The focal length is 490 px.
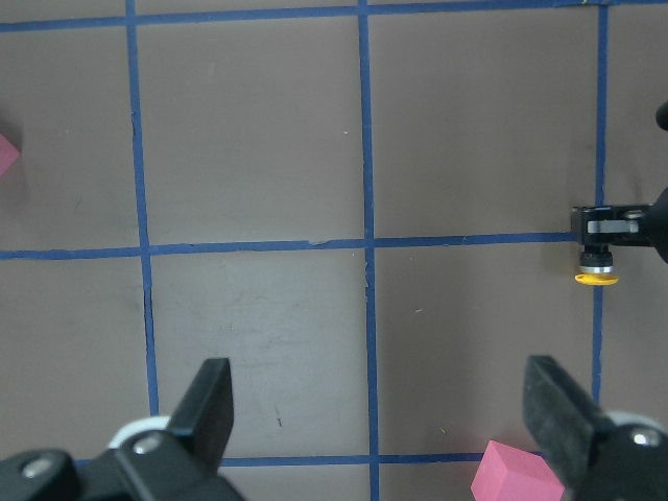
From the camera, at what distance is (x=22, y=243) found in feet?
1.688

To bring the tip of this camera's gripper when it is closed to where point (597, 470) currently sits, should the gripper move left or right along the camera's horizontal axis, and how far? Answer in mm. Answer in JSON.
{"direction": "right", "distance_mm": 32}

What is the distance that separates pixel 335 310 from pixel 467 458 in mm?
216

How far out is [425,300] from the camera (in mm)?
512

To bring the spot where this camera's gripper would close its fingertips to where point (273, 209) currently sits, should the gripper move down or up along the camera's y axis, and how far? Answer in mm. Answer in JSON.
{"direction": "up", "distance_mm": 79}

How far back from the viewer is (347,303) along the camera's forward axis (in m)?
0.514

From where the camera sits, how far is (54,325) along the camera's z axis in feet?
1.712

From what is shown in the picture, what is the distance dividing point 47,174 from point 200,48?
20.7 centimetres

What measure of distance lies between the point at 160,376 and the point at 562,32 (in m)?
0.546

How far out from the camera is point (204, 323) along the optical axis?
20.43 inches

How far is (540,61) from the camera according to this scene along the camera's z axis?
0.488 m

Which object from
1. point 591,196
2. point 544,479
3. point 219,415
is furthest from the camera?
point 591,196

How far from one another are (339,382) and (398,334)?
81 millimetres

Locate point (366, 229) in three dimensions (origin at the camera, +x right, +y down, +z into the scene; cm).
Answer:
(2.5, -2.0, 50.7)

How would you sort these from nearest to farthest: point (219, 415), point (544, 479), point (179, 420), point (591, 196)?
point (179, 420)
point (219, 415)
point (544, 479)
point (591, 196)

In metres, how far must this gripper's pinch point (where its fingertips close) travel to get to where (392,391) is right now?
0.383

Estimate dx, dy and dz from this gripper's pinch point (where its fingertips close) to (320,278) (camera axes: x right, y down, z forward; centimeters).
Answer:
(-3.4, -0.8, 35.3)

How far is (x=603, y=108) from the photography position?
1.612 feet

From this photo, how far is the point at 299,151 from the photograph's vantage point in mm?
501

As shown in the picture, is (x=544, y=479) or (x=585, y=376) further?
(x=585, y=376)

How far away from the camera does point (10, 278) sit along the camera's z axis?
51.8cm

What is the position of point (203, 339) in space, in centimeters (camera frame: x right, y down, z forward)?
(-14.9, 9.7, 52.1)

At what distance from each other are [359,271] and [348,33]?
0.241 m

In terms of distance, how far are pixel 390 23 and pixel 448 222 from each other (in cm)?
20.8

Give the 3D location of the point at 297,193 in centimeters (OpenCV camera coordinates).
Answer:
(-4.6, -5.7, 50.5)

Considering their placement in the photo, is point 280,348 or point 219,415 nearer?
point 219,415

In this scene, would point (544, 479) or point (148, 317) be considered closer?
point (544, 479)
